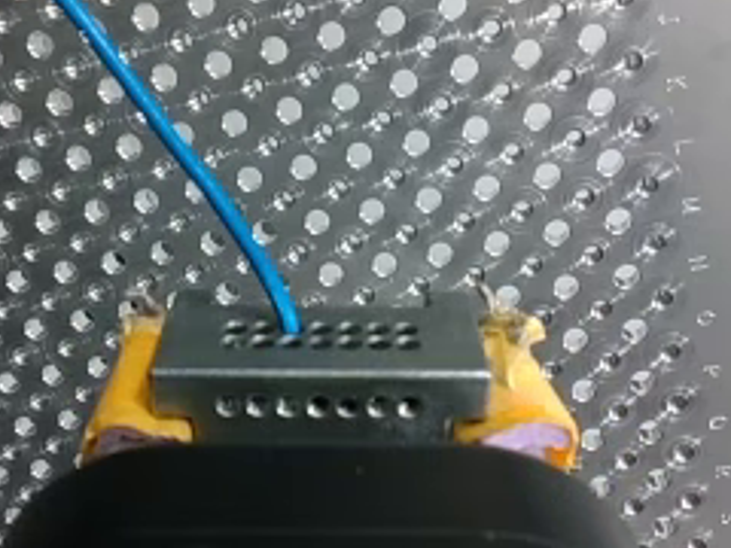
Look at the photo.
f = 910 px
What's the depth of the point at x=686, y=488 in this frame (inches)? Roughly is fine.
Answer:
roughly 13 inches
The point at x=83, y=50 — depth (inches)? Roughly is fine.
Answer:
roughly 12 inches
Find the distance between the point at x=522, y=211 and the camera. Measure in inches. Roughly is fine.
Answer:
roughly 12 inches
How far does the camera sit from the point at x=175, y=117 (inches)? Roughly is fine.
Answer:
roughly 13 inches
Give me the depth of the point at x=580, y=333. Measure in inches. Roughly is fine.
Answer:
roughly 13 inches
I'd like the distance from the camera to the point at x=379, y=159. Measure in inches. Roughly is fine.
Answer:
roughly 12 inches
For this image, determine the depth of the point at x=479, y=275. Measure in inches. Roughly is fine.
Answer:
roughly 13 inches
